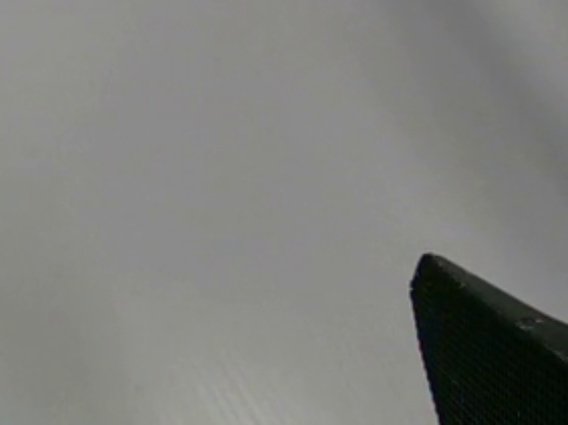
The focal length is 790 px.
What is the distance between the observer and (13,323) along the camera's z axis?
342 millimetres

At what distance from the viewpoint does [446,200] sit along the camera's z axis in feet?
1.49

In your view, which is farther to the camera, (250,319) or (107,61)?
(107,61)

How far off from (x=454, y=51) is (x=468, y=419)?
0.41 metres

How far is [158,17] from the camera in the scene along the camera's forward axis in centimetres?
43.2

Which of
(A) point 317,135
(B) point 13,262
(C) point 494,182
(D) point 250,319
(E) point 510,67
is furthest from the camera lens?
(E) point 510,67

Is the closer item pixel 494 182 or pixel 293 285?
pixel 293 285

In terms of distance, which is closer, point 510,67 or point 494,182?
point 494,182

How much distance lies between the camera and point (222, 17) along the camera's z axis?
1.470ft

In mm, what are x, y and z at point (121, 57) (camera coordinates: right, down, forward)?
(-87, -83, 414)

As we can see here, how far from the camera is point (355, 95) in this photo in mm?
461

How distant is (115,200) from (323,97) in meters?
0.14

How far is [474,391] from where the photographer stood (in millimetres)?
121

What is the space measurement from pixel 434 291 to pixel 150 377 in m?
0.24

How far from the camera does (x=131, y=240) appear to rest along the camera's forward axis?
0.38m

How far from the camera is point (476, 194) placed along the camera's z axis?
465mm

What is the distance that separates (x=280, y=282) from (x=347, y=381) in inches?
2.25

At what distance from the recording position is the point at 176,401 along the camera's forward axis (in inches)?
14.06

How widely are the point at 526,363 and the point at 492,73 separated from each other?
0.43 meters

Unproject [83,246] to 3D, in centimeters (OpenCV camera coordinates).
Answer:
(-9.6, 1.6, 36.7)

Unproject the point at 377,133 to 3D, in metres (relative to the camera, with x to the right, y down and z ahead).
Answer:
(0.052, -0.045, 0.456)

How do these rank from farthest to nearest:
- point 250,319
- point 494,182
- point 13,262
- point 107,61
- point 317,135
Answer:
1. point 494,182
2. point 317,135
3. point 107,61
4. point 250,319
5. point 13,262

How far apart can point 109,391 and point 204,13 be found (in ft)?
0.72
